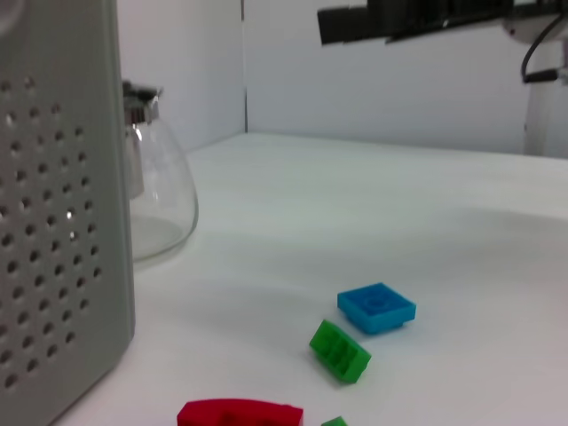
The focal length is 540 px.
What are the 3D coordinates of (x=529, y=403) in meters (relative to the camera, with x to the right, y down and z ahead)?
(0.111, 0.083, 0.242)

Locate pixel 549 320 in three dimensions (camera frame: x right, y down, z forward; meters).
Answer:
(0.153, 0.059, 0.308)

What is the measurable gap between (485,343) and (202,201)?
11.99 inches

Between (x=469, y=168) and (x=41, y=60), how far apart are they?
0.533 meters

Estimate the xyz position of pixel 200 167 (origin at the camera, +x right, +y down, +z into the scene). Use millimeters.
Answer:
(-94, -59, 644)

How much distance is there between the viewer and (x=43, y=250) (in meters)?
0.203

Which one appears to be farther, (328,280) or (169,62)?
(169,62)

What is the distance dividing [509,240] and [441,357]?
18.0cm

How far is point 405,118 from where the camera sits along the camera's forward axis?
74.9 centimetres

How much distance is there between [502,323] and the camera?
306 mm

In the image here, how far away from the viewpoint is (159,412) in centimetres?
23.9

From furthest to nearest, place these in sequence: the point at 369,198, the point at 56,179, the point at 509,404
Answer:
the point at 369,198 → the point at 509,404 → the point at 56,179

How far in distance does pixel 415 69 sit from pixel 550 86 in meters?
0.165

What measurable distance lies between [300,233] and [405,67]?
1.281ft

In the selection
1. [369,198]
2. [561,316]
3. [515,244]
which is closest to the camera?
[561,316]

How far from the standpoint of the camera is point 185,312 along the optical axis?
1.047 feet

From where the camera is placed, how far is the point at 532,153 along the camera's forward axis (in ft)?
2.315

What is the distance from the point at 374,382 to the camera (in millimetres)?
256

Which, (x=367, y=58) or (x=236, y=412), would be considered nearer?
(x=236, y=412)

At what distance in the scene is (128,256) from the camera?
0.840 ft

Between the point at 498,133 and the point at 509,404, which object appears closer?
the point at 509,404

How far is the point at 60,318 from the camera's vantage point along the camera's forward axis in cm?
21.6

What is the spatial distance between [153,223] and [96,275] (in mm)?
157
